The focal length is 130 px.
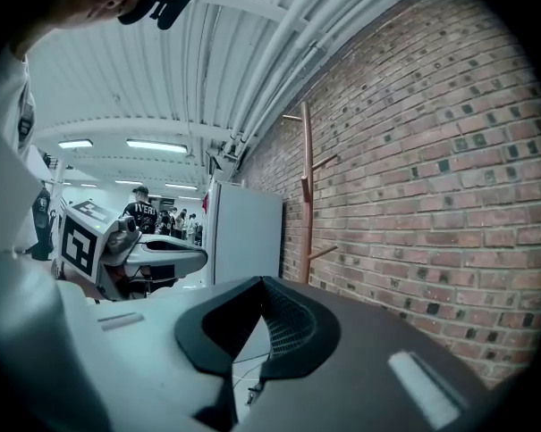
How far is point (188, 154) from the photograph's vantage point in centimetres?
225.9

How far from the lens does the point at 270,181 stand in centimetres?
142.2

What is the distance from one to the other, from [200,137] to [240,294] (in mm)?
2992

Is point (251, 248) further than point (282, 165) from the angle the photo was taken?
No

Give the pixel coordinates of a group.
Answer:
(145, 213)

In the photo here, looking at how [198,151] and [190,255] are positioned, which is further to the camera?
[198,151]

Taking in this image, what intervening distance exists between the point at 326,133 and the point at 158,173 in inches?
201.92

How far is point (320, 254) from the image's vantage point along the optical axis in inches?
14.10

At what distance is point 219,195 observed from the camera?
32.27 inches

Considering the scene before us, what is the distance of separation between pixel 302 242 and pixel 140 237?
37.6 centimetres

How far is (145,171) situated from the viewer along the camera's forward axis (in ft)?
11.06

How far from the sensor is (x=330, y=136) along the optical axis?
70.3cm

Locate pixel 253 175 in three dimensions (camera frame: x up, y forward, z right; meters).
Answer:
(0.629, 2.010, -0.260)

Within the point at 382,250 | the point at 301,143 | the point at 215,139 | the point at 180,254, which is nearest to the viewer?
the point at 180,254

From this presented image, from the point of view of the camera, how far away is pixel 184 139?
2.24m

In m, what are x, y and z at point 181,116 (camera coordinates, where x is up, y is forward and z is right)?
(1.633, 1.637, -1.427)

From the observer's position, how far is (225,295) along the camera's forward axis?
69 mm

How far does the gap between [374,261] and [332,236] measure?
24.9 cm
